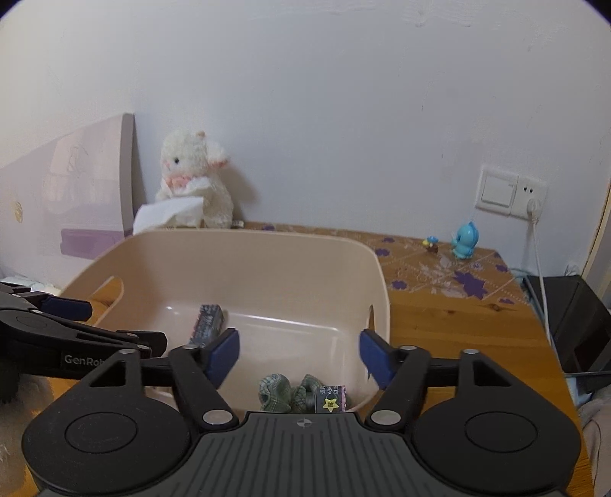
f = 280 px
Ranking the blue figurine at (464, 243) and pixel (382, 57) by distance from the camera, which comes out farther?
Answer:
The blue figurine at (464, 243).
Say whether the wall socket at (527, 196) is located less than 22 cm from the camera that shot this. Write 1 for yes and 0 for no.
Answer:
0
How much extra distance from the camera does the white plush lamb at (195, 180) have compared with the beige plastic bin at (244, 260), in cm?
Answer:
16.4 cm.
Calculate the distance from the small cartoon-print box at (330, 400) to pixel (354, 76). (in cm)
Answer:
50.3 cm.
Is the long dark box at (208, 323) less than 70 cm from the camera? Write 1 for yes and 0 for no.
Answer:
1
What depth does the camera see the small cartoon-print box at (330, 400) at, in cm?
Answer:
20.8 cm.
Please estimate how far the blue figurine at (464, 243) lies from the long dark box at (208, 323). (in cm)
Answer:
45.5 cm.
